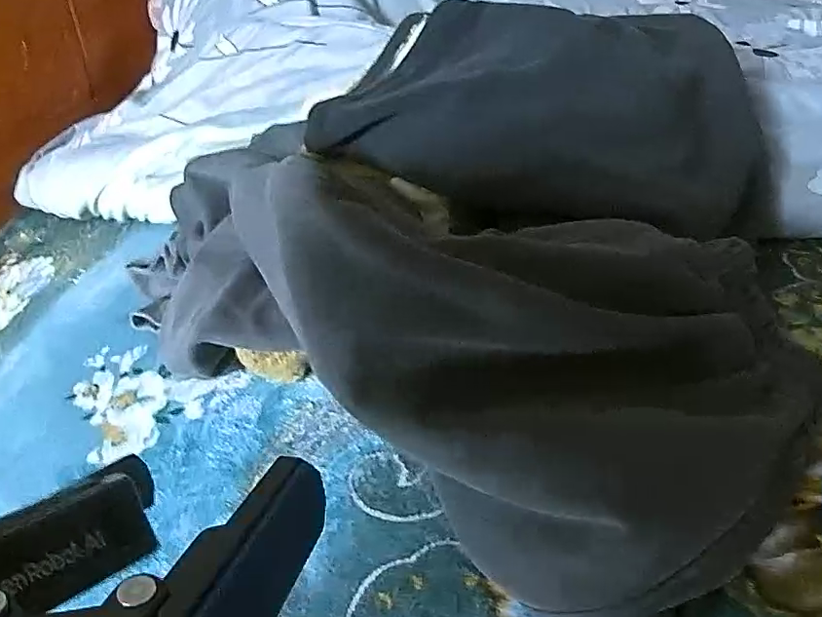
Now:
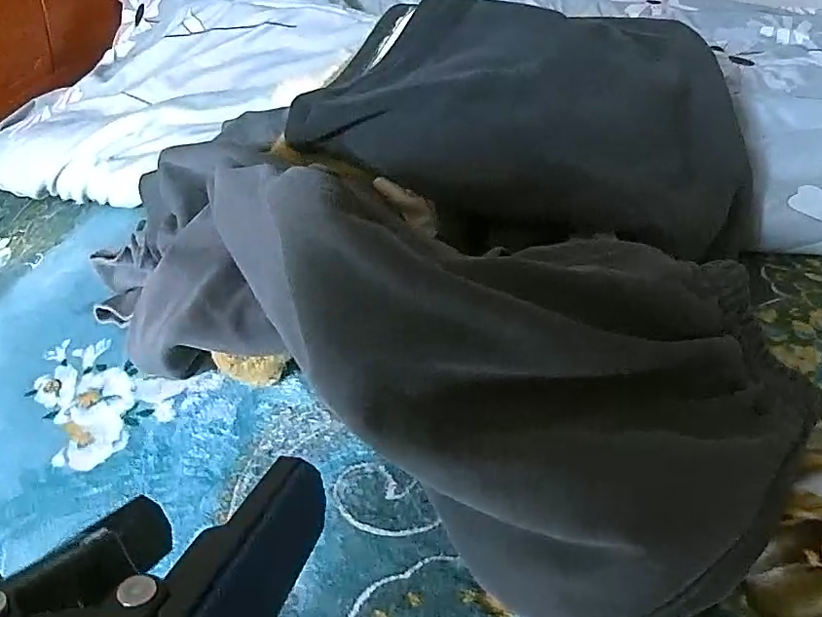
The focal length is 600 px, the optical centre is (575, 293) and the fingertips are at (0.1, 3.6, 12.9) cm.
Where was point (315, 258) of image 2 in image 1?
[309, 245]
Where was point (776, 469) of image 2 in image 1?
[782, 448]
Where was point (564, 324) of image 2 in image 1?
[557, 301]
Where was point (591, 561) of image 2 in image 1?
[586, 542]
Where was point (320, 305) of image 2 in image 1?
[314, 291]
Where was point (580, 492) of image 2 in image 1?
[575, 471]
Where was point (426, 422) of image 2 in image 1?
[413, 393]
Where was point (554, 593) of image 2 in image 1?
[553, 576]
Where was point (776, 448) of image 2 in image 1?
[783, 427]
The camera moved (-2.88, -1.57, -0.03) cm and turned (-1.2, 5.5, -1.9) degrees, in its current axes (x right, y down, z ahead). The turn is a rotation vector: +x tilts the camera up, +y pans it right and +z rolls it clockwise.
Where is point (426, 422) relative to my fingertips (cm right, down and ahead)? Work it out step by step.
In image 1: (413, 393)
Lens distortion: small
With the camera's turn undone = (413, 393) rotated by (1.2, -5.5, 1.9) degrees = (347, 377)
Shift in x = 347 - 426 = -79 px
Pixels from centre = 347 - 575 = -228 px
Depth = (focal length · move right - pixels from centre · move ahead) / shift = (600 · (-2.88) - (-228) · (-0.03)) / (-79) = (-1728 - 6.84) / (-79) = -1734.84 / (-79) = 22.0 cm
Right of the camera ≈ -5.7 cm
Down from the camera ≈ 4.9 cm
From the fingertips = (right, down, depth) - fingertips = (-5.7, 4.9, 22.0) - (0.1, 3.6, 12.9) = (-5.8, 1.3, 9.1) cm
Would the fingertips close on that exact spot? no
